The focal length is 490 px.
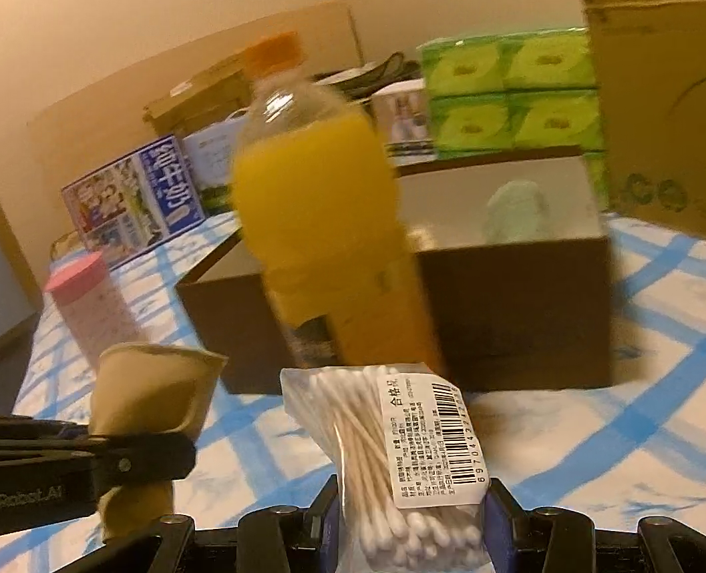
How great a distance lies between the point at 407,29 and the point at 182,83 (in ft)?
2.678

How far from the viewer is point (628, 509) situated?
0.731 feet

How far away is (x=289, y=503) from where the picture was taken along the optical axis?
31.9cm

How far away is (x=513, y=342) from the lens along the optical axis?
33.0cm

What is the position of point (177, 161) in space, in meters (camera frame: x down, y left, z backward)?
(-0.292, 0.399, -1.064)

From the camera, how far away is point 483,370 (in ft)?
1.152

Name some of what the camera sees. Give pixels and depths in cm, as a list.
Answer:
- box (523, 315): 31.6 cm

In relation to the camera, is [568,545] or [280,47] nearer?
[568,545]

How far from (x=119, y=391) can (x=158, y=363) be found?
0.066ft

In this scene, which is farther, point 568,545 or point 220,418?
point 220,418

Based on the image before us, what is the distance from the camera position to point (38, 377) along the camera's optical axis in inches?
25.90

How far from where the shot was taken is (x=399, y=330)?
0.891ft

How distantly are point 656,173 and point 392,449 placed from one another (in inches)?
20.93

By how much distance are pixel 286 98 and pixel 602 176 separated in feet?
1.624

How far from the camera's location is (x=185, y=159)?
1.073 metres

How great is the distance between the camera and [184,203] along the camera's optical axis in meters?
1.093

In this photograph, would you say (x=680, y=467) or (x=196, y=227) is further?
(x=196, y=227)

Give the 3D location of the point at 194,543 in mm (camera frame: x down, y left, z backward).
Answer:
(47, 32, -83)
